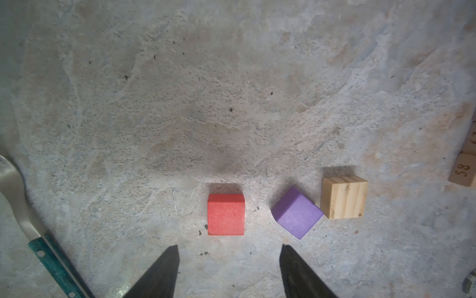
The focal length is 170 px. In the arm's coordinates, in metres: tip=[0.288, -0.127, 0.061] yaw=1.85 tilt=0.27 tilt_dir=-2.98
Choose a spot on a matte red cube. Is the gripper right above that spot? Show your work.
Matte red cube: at (225, 218)
Going straight down, the gripper lands at: (226, 214)
Offset right in the picture ≈ 0.000 m
Offset up in the picture ≈ -0.003 m
Picture right, in the arm's axes = (cos(yaw), sin(yaw)) = (cos(1.85), sin(1.85)) = (-0.276, 0.961)
Picture up, in the arm's axes = (-sin(yaw), cos(yaw)) = (-0.961, -0.276)
Move = offset right × picture right + offset up × picture up = 0.000 × (-0.276, 0.961) + (-0.003) × (-0.961, -0.276) = (0.003, 0.001) m
Target = tip + move = (0.288, -0.127) + (0.003, 0.001) = (0.291, -0.126) m
Distance to move = √(0.003² + 0.001²) = 0.003 m
Lined up (within 0.02 m)? 0.003 < 0.02, so yes
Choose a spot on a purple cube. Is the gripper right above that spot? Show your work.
Purple cube: at (297, 216)
Going straight down, the gripper lands at: (226, 214)
Offset right in the picture ≈ 0.059 m
Offset up in the picture ≈ -0.002 m
Picture right, in the arm's axes = (cos(yaw), sin(yaw)) = (cos(1.85), sin(1.85)) = (-0.276, 0.961)
Picture up, in the arm's axes = (-sin(yaw), cos(yaw)) = (-0.961, -0.276)
Move = offset right × picture right + offset up × picture up = 0.059 × (-0.276, 0.961) + (-0.002) × (-0.961, -0.276) = (-0.014, 0.057) m
Target = tip + move = (0.288, -0.127) + (-0.014, 0.057) = (0.274, -0.070) m
Distance to move = √((-0.014)² + 0.057²) = 0.059 m
Lined up (within 0.02 m)? 0.059 ≥ 0.02, so no
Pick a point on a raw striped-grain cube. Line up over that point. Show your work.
Raw striped-grain cube: at (344, 197)
Going straight down, the gripper lands at: (226, 214)
Offset right in the picture ≈ 0.096 m
Offset up in the picture ≈ 0.012 m
Picture right, in the arm's axes = (cos(yaw), sin(yaw)) = (cos(1.85), sin(1.85)) = (-0.276, 0.961)
Picture up, in the arm's axes = (-sin(yaw), cos(yaw)) = (-0.961, -0.276)
Move = offset right × picture right + offset up × picture up = 0.096 × (-0.276, 0.961) + 0.012 × (-0.961, -0.276) = (-0.038, 0.089) m
Target = tip + move = (0.288, -0.127) + (-0.038, 0.089) = (0.250, -0.038) m
Distance to move = √((-0.038)² + 0.089²) = 0.097 m
Lined up already (within 0.02 m)? 0.097 ≥ 0.02, so no
